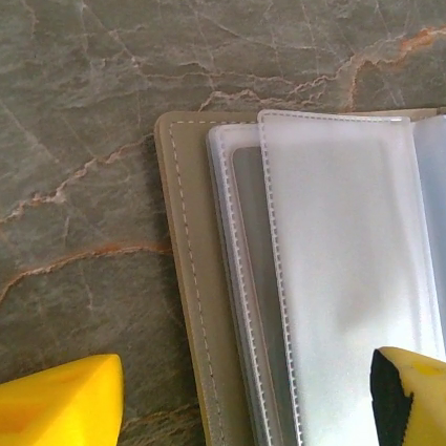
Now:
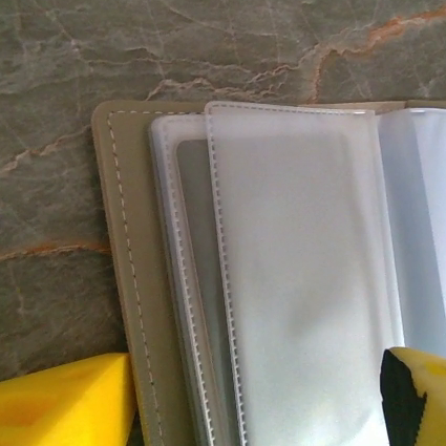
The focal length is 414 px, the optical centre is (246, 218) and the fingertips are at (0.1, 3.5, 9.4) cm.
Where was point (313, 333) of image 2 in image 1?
[359, 329]
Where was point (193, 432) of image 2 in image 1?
[250, 423]
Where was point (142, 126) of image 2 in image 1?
[199, 135]
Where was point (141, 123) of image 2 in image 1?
[198, 132]
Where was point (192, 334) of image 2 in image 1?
[248, 329]
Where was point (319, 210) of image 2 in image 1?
[362, 213]
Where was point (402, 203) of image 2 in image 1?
[438, 205]
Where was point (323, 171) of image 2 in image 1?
[365, 176]
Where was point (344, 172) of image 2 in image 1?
[384, 176]
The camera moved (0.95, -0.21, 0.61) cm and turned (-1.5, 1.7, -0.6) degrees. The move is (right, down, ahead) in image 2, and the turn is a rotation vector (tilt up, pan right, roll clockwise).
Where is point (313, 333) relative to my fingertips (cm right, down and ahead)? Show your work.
Same point in image 1: (359, 329)
Lens distortion: small
Without the rotation = (359, 329) rotated by (1.5, -1.7, 0.6) degrees = (344, 318)
Disparity in x = 344 - 313 = 31 px
Pixels from centre = 344 - 246 = 98 px
Depth = (focal length * move right - pixels from centre * move ahead) / disparity = (414 * 0.95 - 98 * 0.61) / 31 = (393.3 - 59.78) / 31 = 333.52 / 31 = 10.8 cm
Right of the camera = (x - centre x) * depth / focal length = (313 - 246) * 10.8 / 414 = 1.7 cm
Down from the camera = (y - centre y) * depth / focal length = (333 - 218) * 10.8 / 414 = 3.0 cm
From the fingertips = (right, down, depth) - fingertips = (1.7, 3.0, 10.8) - (0.1, 3.5, 9.4) = (1.6, -0.5, 1.4) cm
Between the fingers? maybe
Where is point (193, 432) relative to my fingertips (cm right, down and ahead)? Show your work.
Same point in image 1: (250, 423)
Lens distortion: small
Without the rotation = (250, 423) rotated by (1.5, -1.7, 0.6) degrees = (236, 410)
Disparity in x = 236 - 193 = 43 px
Pixels from centre = 236 - 246 = -10 px
Depth = (focal length * move right - pixels from centre * move ahead) / disparity = (414 * 0.95 - (-10) * 0.61) / 43 = (393.3 - (-6.1)) / 43 = 399.4 / 43 = 9.3 cm
Right of the camera = (x - centre x) * depth / focal length = (193 - 246) * 9.3 / 414 = -1.2 cm
Down from the camera = (y - centre y) * depth / focal length = (432 - 218) * 9.3 / 414 = 4.8 cm
From the fingertips = (right, down, depth) - fingertips = (-1.2, 4.8, 9.3) - (0.1, 3.5, 9.4) = (-1.3, 1.3, -0.1) cm
Between the fingers? maybe
